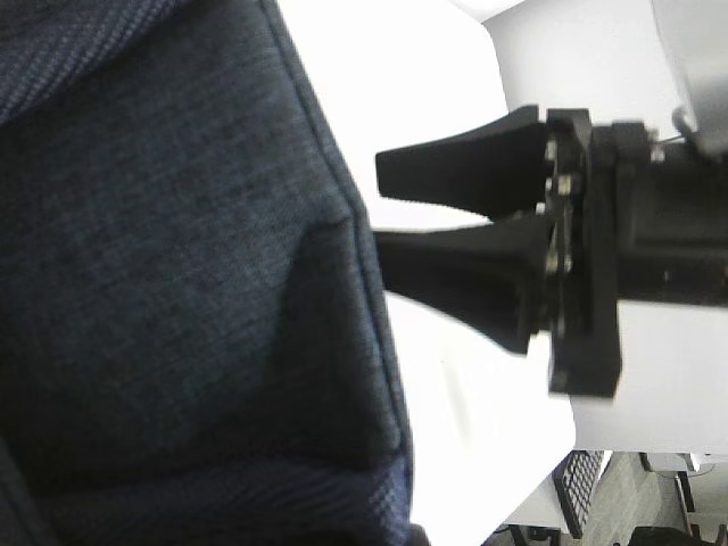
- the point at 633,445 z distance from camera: 76 centimeters
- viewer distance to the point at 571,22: 75 centimeters
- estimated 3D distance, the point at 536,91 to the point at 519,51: 6 centimeters
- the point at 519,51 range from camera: 80 centimeters
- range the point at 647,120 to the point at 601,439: 43 centimeters
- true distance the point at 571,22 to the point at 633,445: 57 centimeters
